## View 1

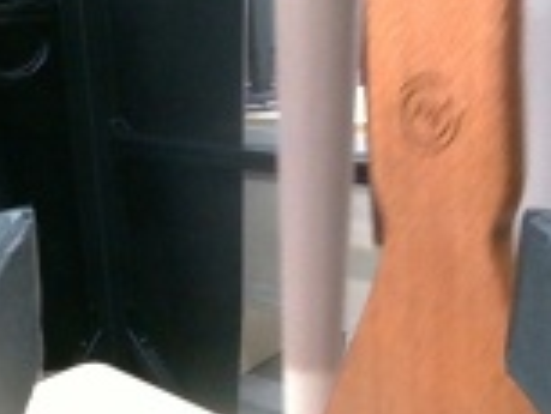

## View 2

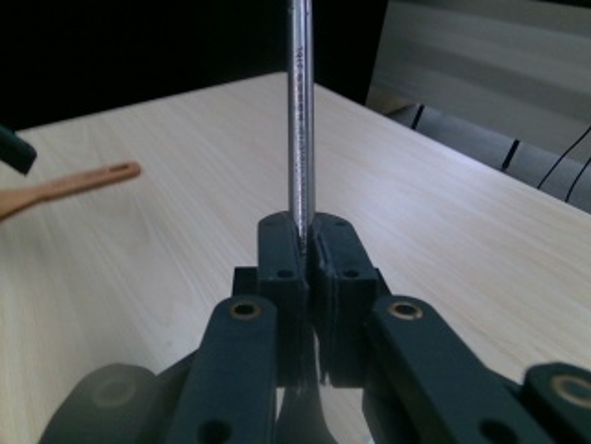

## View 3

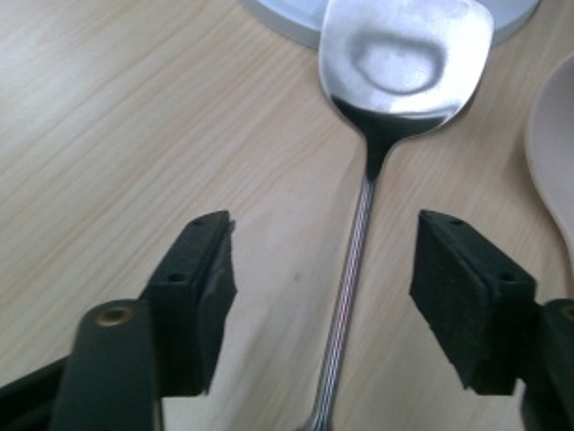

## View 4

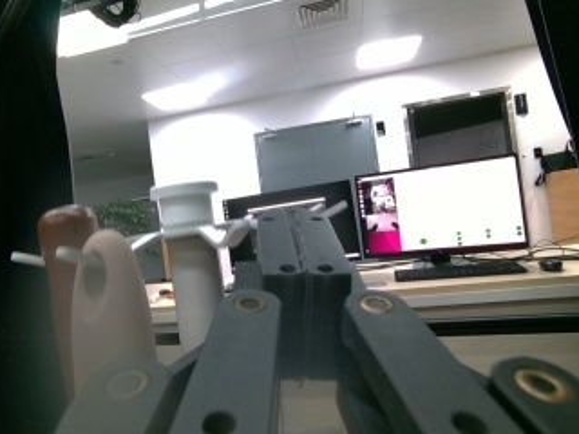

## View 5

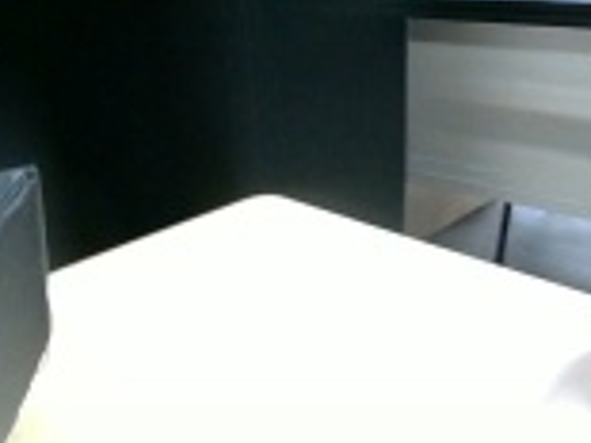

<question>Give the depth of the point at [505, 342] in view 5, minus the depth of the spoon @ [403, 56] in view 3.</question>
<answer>331 millimeters</answer>
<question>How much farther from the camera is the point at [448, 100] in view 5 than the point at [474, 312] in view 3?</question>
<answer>1768 millimeters</answer>
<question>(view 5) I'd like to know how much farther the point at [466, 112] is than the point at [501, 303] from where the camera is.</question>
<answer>1227 millimeters</answer>
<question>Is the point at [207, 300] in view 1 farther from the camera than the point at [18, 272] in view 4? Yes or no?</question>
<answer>yes</answer>
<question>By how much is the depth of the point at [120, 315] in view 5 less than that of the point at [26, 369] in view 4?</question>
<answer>646 millimeters</answer>
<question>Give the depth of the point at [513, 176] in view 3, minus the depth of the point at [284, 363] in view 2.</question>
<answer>109 millimeters</answer>
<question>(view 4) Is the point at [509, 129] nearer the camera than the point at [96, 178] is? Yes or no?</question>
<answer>yes</answer>
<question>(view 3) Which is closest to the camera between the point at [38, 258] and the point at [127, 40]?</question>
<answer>the point at [38, 258]</answer>
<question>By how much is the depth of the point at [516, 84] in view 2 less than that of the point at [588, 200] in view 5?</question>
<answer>353 millimeters</answer>
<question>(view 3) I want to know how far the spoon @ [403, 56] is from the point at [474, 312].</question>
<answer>168 millimeters</answer>
